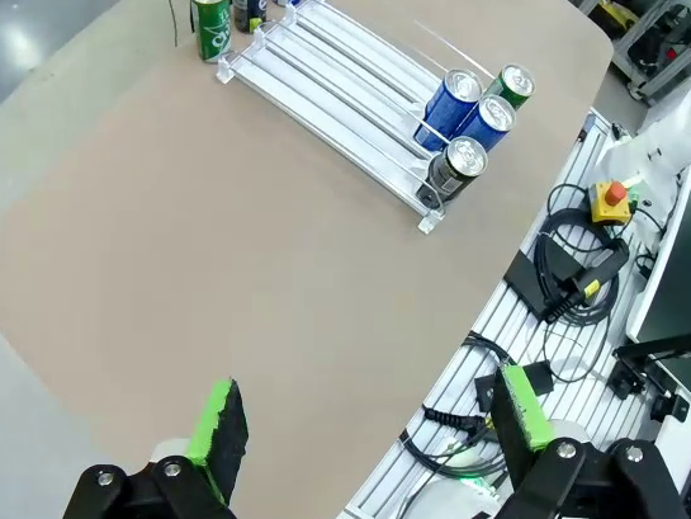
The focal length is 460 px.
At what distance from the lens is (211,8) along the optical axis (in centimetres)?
51.6

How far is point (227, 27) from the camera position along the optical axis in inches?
22.53

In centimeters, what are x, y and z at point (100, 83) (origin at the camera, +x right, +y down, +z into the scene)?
(-69.4, -50.3, 111.6)

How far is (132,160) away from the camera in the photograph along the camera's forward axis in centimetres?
56.5

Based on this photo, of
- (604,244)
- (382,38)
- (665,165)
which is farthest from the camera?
(604,244)

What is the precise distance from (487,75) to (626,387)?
648 mm

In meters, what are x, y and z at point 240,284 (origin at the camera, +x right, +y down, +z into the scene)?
(-0.130, 0.031, 0.557)

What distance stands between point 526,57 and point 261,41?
0.48 metres

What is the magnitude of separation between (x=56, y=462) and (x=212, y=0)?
1153 millimetres

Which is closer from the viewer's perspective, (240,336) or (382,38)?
(240,336)

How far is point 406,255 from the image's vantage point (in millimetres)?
609

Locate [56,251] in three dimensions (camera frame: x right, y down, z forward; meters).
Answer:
(-0.376, -0.010, 0.518)

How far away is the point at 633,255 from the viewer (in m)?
0.87

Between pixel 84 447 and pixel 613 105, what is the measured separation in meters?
2.64

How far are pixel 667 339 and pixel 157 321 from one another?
2.449 feet

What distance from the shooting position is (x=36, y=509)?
2.995 ft

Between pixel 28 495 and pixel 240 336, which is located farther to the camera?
pixel 28 495

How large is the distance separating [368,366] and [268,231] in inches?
8.33

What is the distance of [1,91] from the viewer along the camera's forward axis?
1416 mm

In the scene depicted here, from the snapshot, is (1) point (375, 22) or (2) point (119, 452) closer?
(2) point (119, 452)

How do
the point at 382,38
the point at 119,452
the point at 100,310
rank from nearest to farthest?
1. the point at 119,452
2. the point at 100,310
3. the point at 382,38

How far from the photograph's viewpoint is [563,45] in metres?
0.79

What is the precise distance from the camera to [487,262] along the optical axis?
0.63 meters
